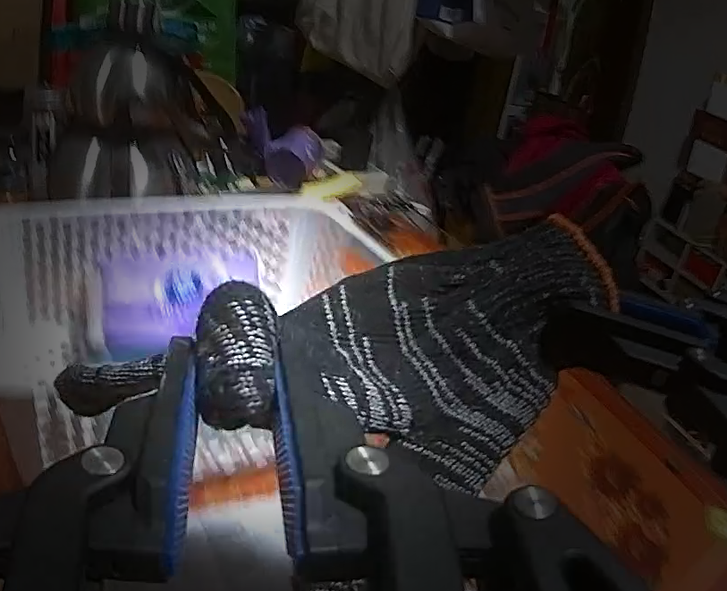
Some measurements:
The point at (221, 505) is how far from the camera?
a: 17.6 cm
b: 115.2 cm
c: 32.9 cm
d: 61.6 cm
c
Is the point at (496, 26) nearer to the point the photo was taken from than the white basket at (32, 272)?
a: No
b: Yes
a
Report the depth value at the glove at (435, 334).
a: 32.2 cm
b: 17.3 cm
b
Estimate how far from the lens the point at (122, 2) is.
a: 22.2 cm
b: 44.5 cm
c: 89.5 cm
b
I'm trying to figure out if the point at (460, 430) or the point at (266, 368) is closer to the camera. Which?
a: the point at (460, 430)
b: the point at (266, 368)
b
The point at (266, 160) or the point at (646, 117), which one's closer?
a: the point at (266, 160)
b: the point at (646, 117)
a
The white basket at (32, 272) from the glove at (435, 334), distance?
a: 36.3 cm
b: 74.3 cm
a
